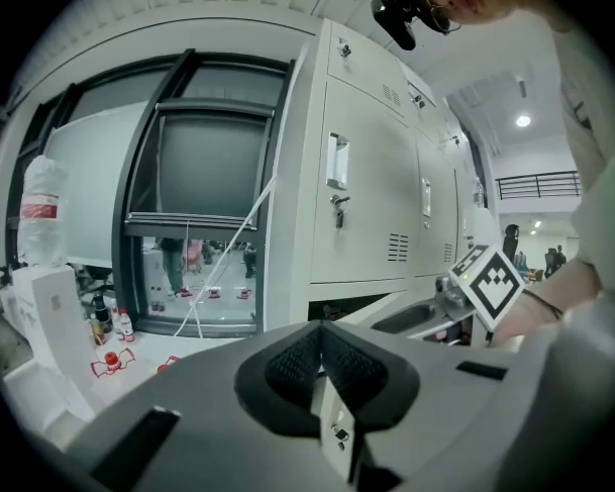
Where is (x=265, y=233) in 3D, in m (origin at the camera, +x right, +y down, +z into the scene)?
(-0.247, -0.071, 0.873)

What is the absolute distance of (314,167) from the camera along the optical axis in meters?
0.24

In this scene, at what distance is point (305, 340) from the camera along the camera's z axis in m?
0.09

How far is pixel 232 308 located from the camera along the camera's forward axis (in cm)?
124.7

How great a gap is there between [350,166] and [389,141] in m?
0.15

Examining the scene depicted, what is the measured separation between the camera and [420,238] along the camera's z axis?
343 millimetres

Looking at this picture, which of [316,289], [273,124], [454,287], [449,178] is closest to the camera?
[454,287]

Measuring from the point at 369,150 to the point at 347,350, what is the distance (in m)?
0.34

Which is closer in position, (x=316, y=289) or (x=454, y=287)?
(x=454, y=287)

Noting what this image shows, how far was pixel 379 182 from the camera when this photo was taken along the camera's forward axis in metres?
0.28

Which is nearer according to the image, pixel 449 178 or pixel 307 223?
pixel 307 223

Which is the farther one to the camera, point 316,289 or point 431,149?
point 431,149

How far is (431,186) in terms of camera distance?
1.179ft

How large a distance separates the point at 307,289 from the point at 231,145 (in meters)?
1.12

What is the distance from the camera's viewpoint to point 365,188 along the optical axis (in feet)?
0.89

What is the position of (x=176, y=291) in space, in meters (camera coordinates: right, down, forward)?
(-1.152, 0.392, 1.083)

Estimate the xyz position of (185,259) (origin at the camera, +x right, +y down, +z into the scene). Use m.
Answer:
(-0.881, 0.092, 0.942)

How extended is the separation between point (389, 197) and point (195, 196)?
3.676ft

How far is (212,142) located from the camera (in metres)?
0.84

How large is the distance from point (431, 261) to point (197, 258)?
1250 mm

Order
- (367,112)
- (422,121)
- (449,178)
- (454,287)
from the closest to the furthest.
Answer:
1. (454,287)
2. (367,112)
3. (422,121)
4. (449,178)

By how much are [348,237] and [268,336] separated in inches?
8.56

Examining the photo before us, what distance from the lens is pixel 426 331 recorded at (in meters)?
0.12
